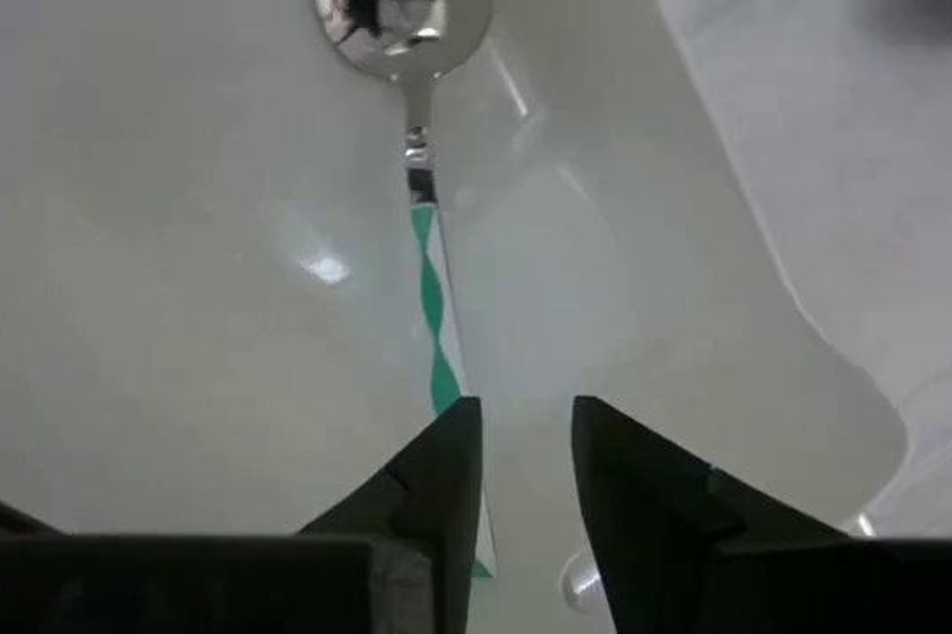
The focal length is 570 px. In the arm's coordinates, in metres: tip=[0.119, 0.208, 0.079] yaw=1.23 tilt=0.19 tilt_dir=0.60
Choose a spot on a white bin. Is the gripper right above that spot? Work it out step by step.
White bin: at (170, 249)
Going straight down, the gripper lands at: (468, 268)
Gap right in the image ≈ -0.081 m
Gap up in the image ≈ 0.013 m
Image right, in the arm's axes = (cos(yaw), sin(yaw)) = (cos(1.23), sin(1.23)) = (0.334, 0.942)
Image up, in the arm's axes = (-sin(yaw), cos(yaw)) = (-0.942, 0.334)
Move = gap right × image right + gap up × image up = -0.081 × (0.334, 0.942) + 0.013 × (-0.942, 0.334) = (-0.039, -0.072) m
Target = tip + move = (0.119, 0.208) + (-0.039, -0.072) = (0.080, 0.136) m
Distance to move = √((-0.039)² + (-0.072)²) = 0.082 m
Lined up (within 0.02 m)? 0.082 ≥ 0.02, so no
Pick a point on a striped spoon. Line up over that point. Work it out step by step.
Striped spoon: at (418, 176)
Going straight down, the gripper lands at: (468, 268)
Gap right in the image ≈ -0.014 m
Gap up in the image ≈ 0.028 m
Image right, in the arm's axes = (cos(yaw), sin(yaw)) = (cos(1.23), sin(1.23)) = (0.334, 0.942)
Image up, in the arm's axes = (-sin(yaw), cos(yaw)) = (-0.942, 0.334)
Move = gap right × image right + gap up × image up = -0.014 × (0.334, 0.942) + 0.028 × (-0.942, 0.334) = (-0.031, -0.004) m
Target = tip + move = (0.119, 0.208) + (-0.031, -0.004) = (0.088, 0.204) m
Distance to move = √((-0.031)² + (-0.004)²) = 0.031 m
Lined up already (within 0.02 m)? 0.031 ≥ 0.02, so no
